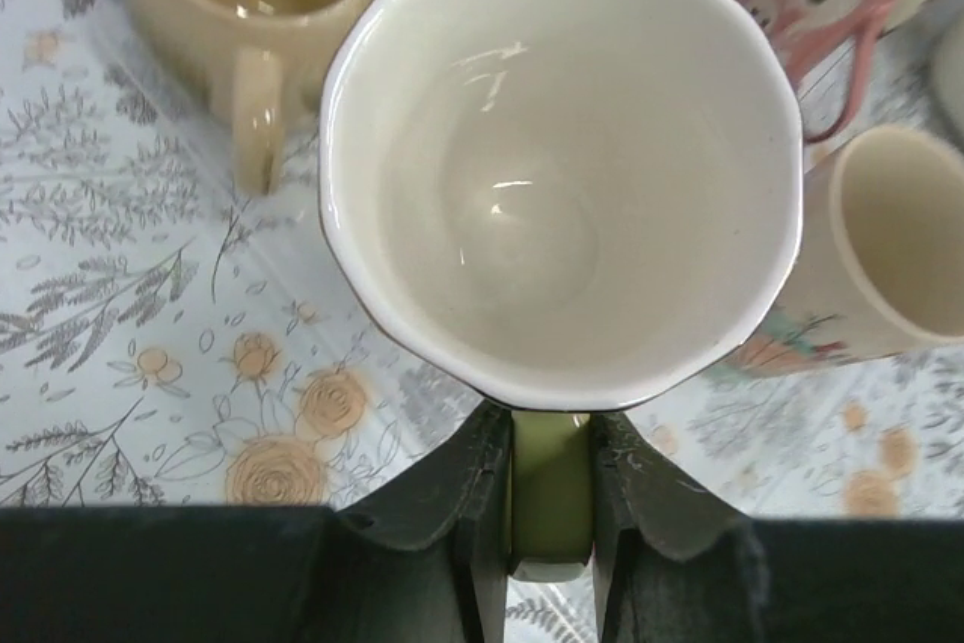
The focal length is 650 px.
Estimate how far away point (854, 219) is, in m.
0.30
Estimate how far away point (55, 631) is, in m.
0.03
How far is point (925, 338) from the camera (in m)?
0.24
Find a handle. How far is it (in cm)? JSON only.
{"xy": [257, 68], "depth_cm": 23.2}
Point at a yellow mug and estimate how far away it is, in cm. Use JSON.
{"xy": [207, 20], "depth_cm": 22.4}
